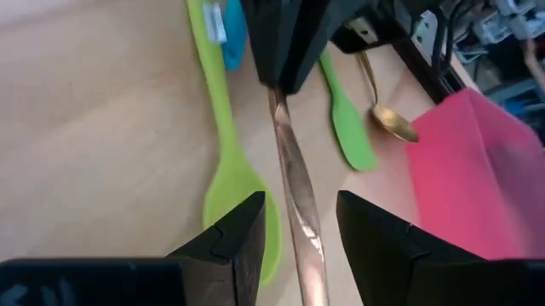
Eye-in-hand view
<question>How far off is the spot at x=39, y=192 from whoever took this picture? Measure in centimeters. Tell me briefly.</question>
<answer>The camera is 11.3 cm from the spot at x=39, y=192.</answer>
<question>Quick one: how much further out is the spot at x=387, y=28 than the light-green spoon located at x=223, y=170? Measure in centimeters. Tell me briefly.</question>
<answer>Roughly 5.3 cm.</answer>
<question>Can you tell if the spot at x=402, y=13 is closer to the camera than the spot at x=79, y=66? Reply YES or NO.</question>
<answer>NO.</answer>
